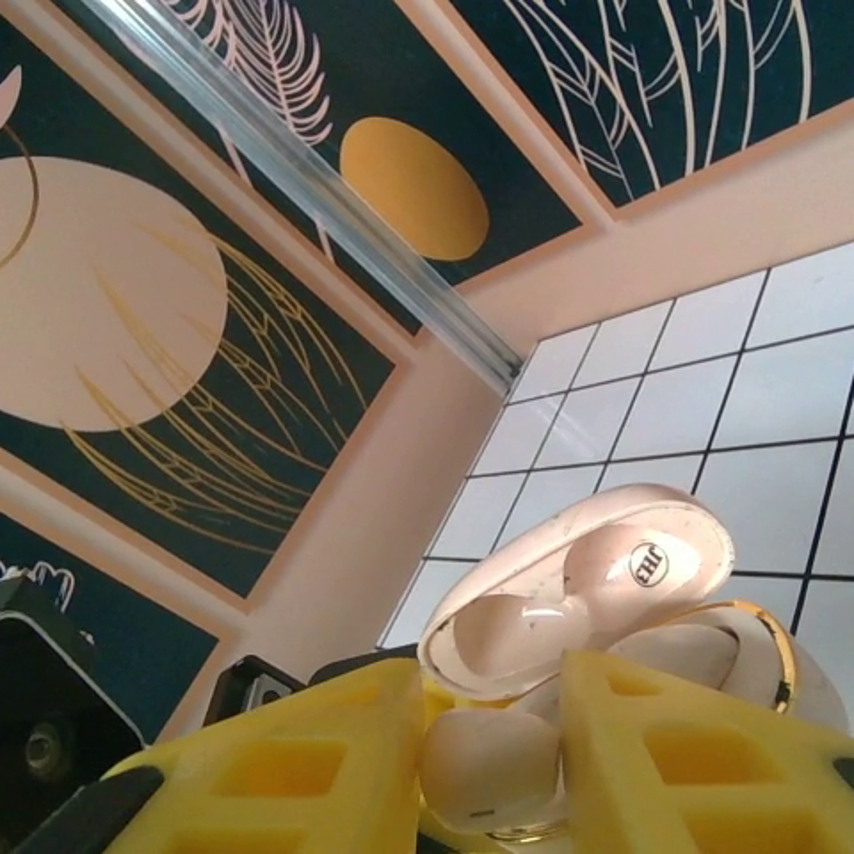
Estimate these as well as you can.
To widen the gap between the lid at 632,555 and the pale earbud at 490,760 by moving only the lid at 632,555, should it be shoved left or right in the image?
Right
With y measured upward from the image's bottom edge, is the y of the lid at 632,555 greater than the y of the pale earbud at 490,760?
Yes
If the pale earbud at 490,760 started tipping sideways toward the lid at 632,555, which side of the pale earbud at 490,760, right or left as the camera sees it, would need a brace?
Right
